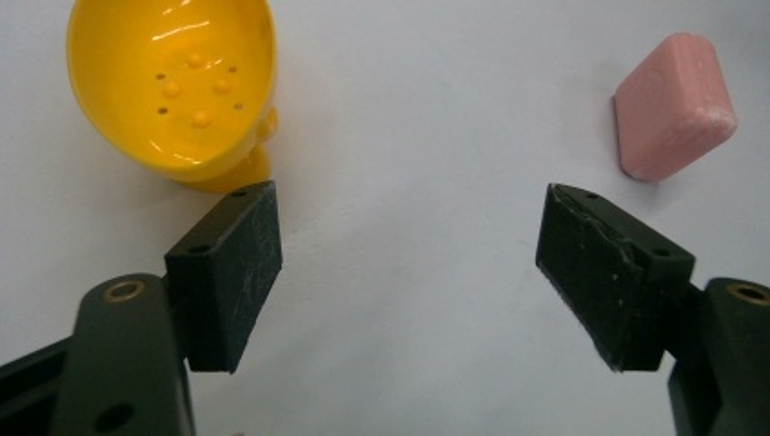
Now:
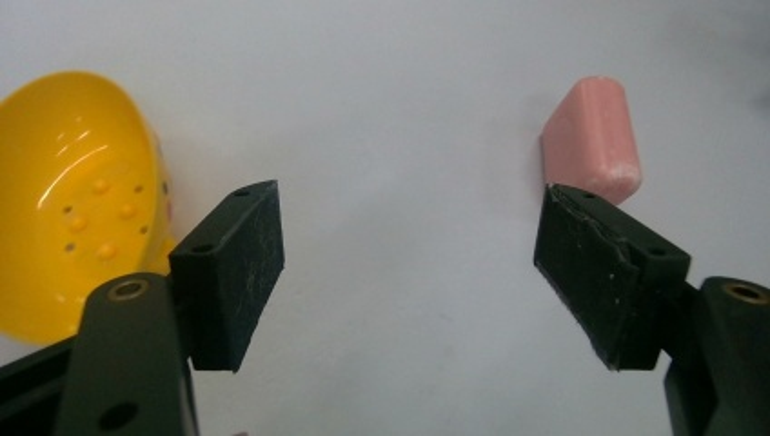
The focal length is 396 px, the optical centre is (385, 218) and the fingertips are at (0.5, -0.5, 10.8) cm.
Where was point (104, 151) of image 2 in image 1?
[204, 28]
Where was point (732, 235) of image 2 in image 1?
out of view
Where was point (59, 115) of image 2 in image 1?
out of view
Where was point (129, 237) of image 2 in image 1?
[223, 110]
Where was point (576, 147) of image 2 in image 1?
[666, 95]
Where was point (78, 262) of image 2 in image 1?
[172, 125]
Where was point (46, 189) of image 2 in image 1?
[142, 52]
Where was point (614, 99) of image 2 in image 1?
[706, 53]
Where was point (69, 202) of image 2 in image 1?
[163, 70]
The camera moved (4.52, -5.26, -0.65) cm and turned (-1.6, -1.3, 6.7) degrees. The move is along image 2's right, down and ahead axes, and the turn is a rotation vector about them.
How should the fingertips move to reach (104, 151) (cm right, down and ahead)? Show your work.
Match in image 1: (204, 28)
Lens distortion: small
With the camera's turn undone = (204, 28) rotated by (1.6, 1.3, -6.7) degrees = (191, 38)
Disparity in y = 38 − 151 = -113 px
Pixels from centre = 38 − 218 = -180 px
Depth = (focal length × move down − pixels from centre × move ahead) ÷ disparity = (396 × (-5.26) − (-180) × (-0.65)) ÷ (-113) = (-2082.96 − 117) ÷ (-113) = -2199.96 ÷ (-113) = 19.5 cm
Right of the camera ≈ -14.0 cm
Down from the camera ≈ -3.3 cm
From the fingertips = (right, down, depth) − fingertips = (-14.0, -3.3, 19.5) − (0.5, -0.5, 10.8) = (-14.5, -2.8, 8.7) cm
Between the fingers? no
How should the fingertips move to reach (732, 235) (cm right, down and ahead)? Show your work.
Match in image 1: out of view, so can't triangulate
Depth ≈ 25.1 cm
Right of the camera ≈ 22.3 cm
Down from the camera ≈ 1.1 cm
From the fingertips = (right, down, depth) − fingertips = (22.3, 1.1, 25.1) − (0.5, -0.5, 10.8) = (21.8, 1.6, 14.3) cm
Between the fingers? no
